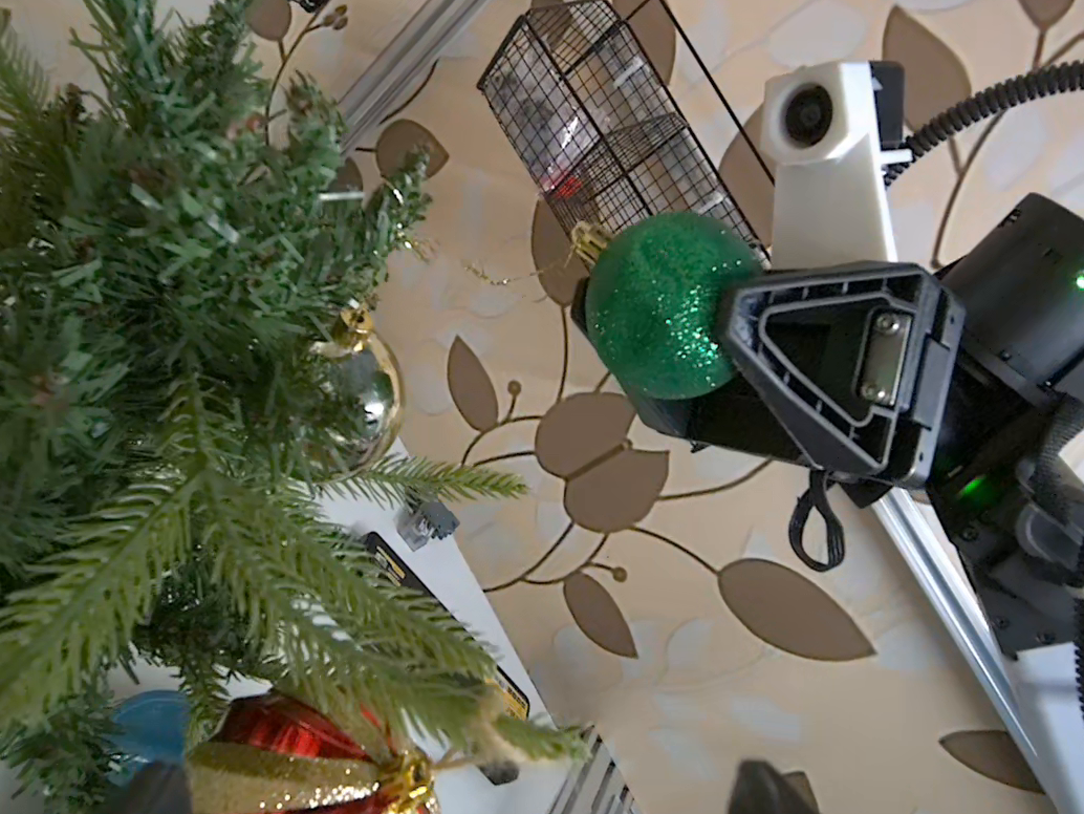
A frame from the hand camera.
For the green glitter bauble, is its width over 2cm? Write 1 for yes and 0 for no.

1

